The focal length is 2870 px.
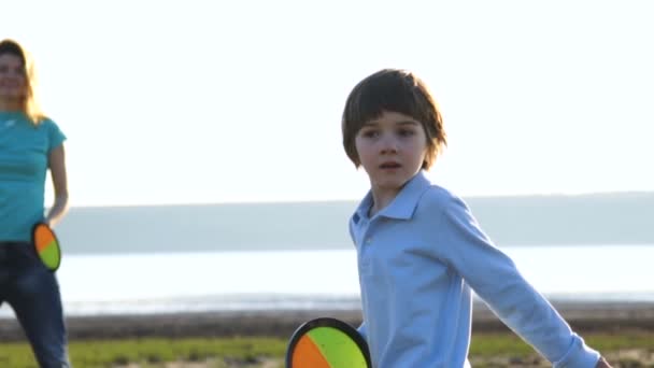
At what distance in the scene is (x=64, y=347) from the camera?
12558mm

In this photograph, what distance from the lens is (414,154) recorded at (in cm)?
770

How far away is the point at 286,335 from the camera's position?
37219mm

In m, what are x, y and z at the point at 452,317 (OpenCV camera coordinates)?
(0.33, 0.36, 7.66)

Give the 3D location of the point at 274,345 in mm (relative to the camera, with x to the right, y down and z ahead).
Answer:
(-529, 1642, 29130)

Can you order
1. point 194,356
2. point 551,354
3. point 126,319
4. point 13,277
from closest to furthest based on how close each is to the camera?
point 551,354
point 13,277
point 194,356
point 126,319

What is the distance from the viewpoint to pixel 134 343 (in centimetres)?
3232

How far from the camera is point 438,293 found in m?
7.66

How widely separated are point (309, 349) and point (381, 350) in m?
0.43

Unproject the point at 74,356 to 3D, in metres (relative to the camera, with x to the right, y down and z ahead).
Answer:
(-2.45, 1.68, 27.94)

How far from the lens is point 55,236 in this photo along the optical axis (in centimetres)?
1236

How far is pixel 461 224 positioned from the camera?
7554mm

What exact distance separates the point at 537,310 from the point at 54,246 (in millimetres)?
5178

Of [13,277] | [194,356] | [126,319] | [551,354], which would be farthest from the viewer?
[126,319]

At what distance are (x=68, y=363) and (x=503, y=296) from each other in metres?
5.24

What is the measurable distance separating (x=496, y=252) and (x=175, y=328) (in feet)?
118

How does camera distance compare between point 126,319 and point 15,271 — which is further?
point 126,319

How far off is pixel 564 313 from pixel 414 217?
46.7 meters

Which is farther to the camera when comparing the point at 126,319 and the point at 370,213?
the point at 126,319

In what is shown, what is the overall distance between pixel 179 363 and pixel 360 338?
17738 millimetres

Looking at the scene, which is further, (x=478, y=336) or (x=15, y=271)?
(x=478, y=336)

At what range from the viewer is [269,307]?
71273 mm

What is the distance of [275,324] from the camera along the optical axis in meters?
44.6
